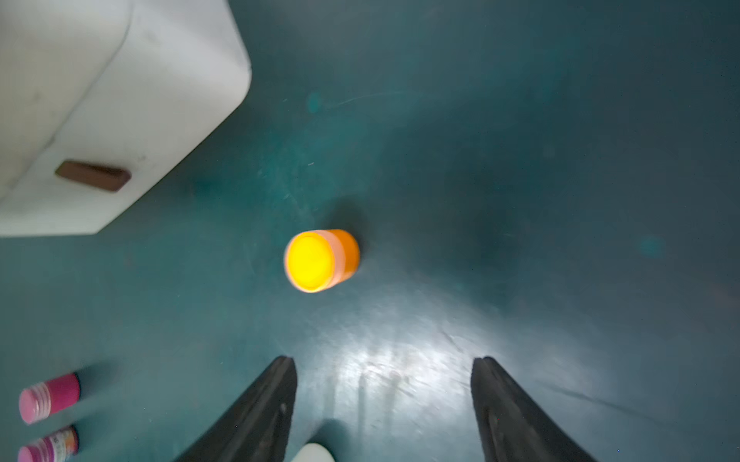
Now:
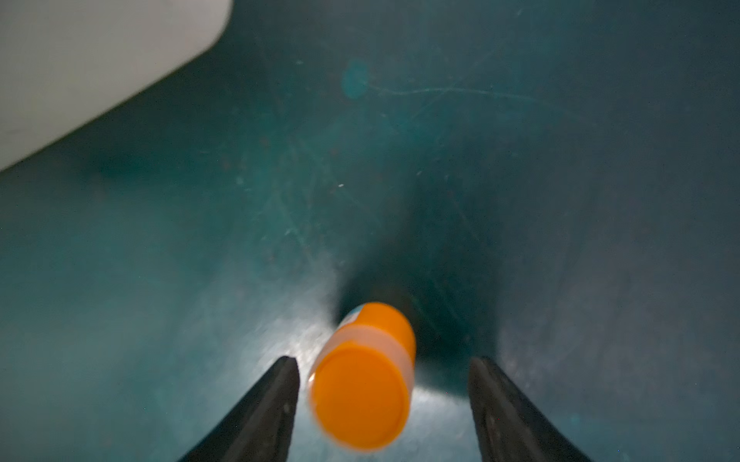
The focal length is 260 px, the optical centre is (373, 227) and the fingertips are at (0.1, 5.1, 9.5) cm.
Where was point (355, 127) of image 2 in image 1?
[316, 129]
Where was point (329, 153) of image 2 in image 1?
[304, 146]
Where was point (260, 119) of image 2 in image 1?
[267, 136]
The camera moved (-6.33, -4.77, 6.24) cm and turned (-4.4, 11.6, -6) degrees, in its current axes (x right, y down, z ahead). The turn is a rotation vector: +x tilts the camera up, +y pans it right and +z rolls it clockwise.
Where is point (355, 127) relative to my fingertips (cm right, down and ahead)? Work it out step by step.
Same point in image 1: (316, 129)
Lens distortion: small
Corrected for the turn = (316, 129) rotated by (4.4, -11.6, 6) degrees = (268, 89)
Disparity in x = 268 - 355 = -87 px
Pixels from centre = 268 - 373 = -105 px
Depth = (focal length · move right - pixels from centre · move ahead) / disparity = (260 · (-6.33) - (-105) · 6.24) / (-87) = (-1645.8 - (-655.2)) / (-87) = -990.6 / (-87) = 11.4 cm
Right of the camera ≈ -0.8 cm
Down from the camera ≈ -4.1 cm
Offset = (right, down, depth) - fingertips = (-0.8, -4.1, 11.4) - (0.1, 5.1, 9.5) = (-0.9, -9.2, 1.9) cm
If I closed now, would that point be between the fingertips? no
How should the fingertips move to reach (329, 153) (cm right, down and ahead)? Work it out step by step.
Same point in image 1: (304, 146)
Lens distortion: small
Corrected for the turn = (304, 146) rotated by (4.4, -11.6, 6) degrees = (252, 106)
Disparity in x = 252 - 329 = -77 px
Pixels from centre = 252 - 373 = -121 px
Depth = (focal length · move right - pixels from centre · move ahead) / disparity = (260 · (-6.33) - (-121) · 6.24) / (-77) = (-1645.8 - (-755.04)) / (-77) = -890.76 / (-77) = 11.6 cm
Right of the camera ≈ -2.0 cm
Down from the camera ≈ -3.1 cm
Offset = (right, down, depth) - fingertips = (-2.0, -3.1, 11.6) - (0.1, 5.1, 9.5) = (-2.1, -8.2, 2.1) cm
If I closed now, would that point be between the fingertips? no
